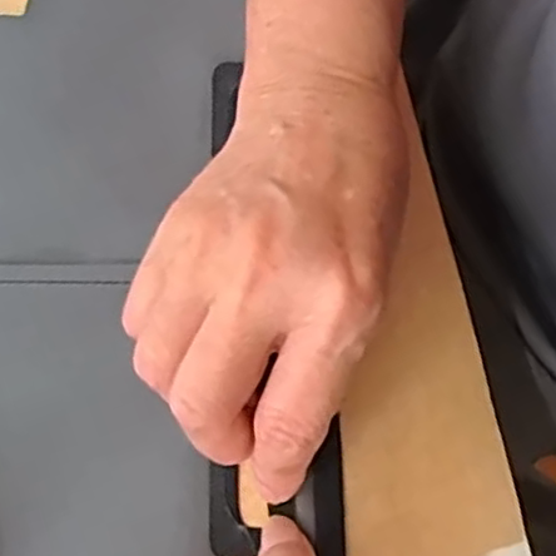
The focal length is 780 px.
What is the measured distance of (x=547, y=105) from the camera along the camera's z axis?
307 millimetres

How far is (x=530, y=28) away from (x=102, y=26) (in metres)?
0.177

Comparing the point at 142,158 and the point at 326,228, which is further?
the point at 142,158

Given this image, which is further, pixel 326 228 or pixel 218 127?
pixel 218 127

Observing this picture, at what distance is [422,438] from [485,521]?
33mm

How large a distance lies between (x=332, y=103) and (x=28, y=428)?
153 millimetres

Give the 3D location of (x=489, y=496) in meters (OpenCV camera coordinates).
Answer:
(0.072, 0.074, 0.292)

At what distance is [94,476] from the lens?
0.903 ft

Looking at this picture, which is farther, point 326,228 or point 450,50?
point 450,50

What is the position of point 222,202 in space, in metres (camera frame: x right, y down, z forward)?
(-0.017, -0.024, 0.241)

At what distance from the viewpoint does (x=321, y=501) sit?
0.927 feet

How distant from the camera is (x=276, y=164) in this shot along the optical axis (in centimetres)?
24.5

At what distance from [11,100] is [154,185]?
0.220 ft

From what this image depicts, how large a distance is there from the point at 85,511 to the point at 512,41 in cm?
25.0

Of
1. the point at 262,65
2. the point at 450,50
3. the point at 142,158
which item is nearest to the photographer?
the point at 262,65

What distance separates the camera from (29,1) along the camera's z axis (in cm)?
29.8

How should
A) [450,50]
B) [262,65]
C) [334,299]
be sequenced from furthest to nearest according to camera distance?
[450,50]
[262,65]
[334,299]

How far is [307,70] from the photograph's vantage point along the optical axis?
0.858ft

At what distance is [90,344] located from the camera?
28.1 centimetres

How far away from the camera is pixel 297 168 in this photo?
0.795 ft

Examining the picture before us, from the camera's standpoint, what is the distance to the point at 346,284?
8.83 inches

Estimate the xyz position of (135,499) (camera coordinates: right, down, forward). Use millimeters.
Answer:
(-49, 74, 276)

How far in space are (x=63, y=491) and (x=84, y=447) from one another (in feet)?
0.051
